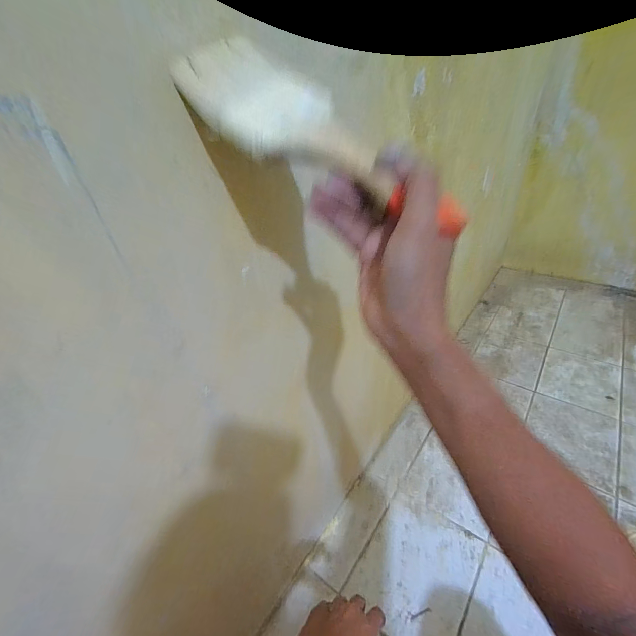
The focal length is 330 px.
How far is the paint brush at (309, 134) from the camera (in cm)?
21.8
